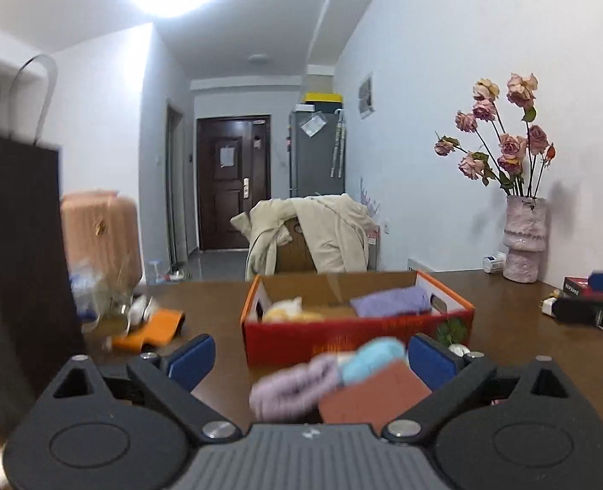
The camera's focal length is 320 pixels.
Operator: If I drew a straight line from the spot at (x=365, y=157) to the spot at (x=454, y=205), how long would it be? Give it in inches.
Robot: 54.5 inches
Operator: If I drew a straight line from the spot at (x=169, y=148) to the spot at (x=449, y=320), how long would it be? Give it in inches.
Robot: 159.8 inches
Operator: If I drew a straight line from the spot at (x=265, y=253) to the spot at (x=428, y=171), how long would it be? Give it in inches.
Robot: 35.6 inches
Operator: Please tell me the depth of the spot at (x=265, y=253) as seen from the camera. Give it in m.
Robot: 1.287 meters
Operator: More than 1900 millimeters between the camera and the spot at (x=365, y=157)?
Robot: Yes
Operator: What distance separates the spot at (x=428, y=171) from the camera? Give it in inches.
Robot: 58.1 inches
